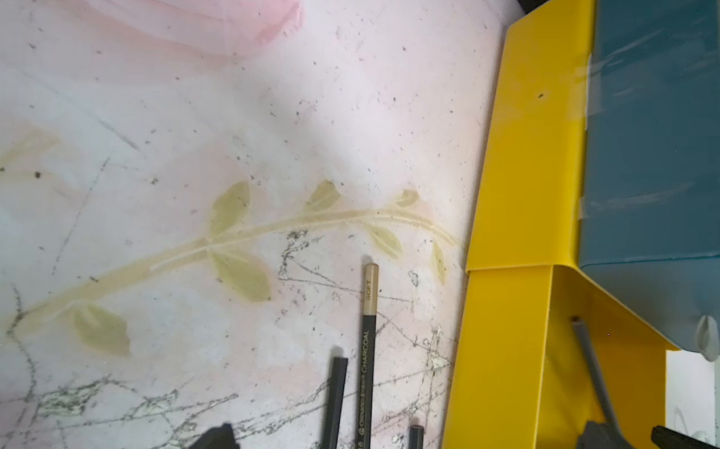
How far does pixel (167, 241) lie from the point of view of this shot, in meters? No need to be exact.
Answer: The camera is 0.16 meters from pixel (167, 241).
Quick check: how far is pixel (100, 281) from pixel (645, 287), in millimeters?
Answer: 240 millimeters
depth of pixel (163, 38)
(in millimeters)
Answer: Depth: 167 millimeters.
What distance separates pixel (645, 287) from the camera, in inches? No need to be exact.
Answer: Approximately 7 inches.
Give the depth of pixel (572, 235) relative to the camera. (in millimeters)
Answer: It's roughly 189 millimeters from the lens.
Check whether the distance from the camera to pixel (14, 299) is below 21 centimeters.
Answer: Yes
